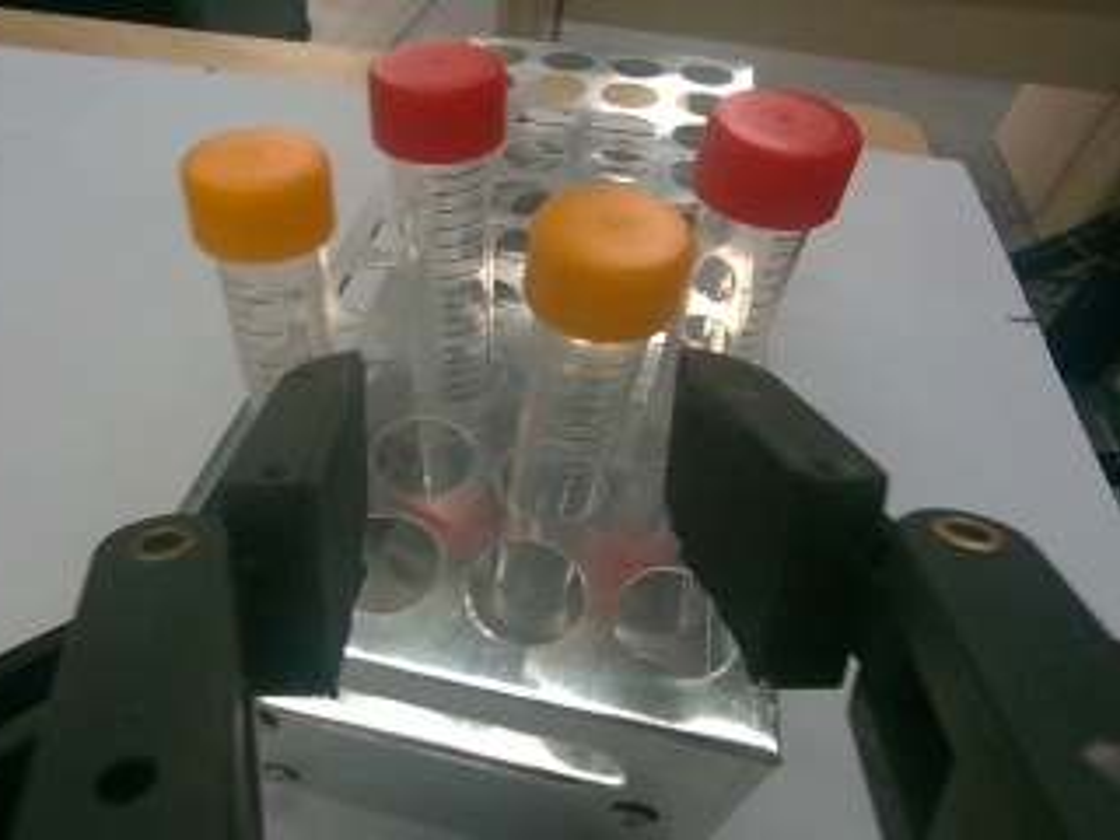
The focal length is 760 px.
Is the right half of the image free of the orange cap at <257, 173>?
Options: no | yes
yes
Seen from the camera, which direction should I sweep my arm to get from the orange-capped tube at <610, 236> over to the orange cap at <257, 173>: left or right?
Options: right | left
left
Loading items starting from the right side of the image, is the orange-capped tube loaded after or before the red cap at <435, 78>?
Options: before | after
before
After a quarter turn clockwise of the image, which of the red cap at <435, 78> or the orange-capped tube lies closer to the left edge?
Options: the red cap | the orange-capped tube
the orange-capped tube
